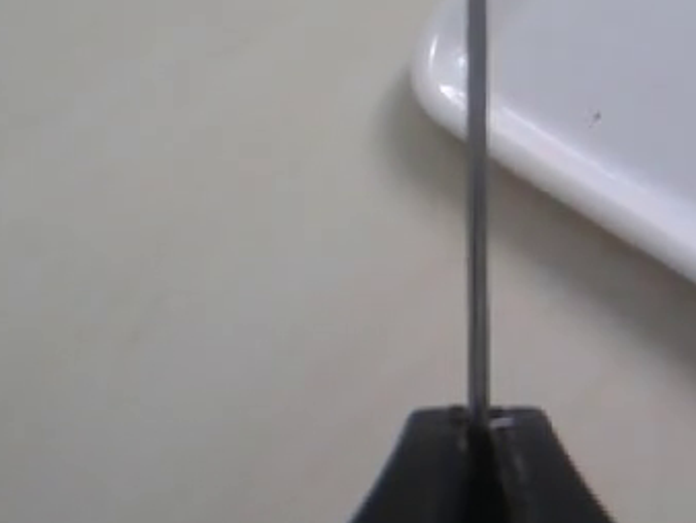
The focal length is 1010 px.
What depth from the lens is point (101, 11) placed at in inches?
14.66

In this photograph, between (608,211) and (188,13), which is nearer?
(608,211)

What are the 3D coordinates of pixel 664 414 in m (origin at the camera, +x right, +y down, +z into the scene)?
(0.067, 0.033, 0.210)

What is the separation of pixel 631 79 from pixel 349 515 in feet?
0.424

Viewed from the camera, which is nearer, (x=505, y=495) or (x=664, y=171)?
(x=505, y=495)

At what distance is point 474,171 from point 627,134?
0.040 metres

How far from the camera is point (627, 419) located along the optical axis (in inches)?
8.39

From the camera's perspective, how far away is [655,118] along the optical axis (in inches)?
9.70

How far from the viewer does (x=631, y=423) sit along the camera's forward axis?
0.697ft

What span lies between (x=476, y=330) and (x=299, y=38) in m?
0.130

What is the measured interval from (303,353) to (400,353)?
27 millimetres

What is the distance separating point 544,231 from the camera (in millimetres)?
245

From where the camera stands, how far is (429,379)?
0.783 feet

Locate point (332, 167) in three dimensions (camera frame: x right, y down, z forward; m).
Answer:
(-0.004, -0.026, 0.286)

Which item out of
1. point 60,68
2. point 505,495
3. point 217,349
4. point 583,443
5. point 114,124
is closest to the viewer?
point 505,495

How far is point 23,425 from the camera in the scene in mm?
286

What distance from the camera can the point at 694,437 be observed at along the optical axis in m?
0.205

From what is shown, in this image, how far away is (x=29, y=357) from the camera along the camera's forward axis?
11.73 inches

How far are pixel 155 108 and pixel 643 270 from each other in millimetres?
174

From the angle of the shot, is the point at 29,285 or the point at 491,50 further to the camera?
the point at 29,285

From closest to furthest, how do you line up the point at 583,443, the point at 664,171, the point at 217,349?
the point at 583,443 → the point at 664,171 → the point at 217,349

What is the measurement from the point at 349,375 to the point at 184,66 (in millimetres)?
137

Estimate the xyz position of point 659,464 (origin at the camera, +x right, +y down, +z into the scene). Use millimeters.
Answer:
(64, 42, 206)
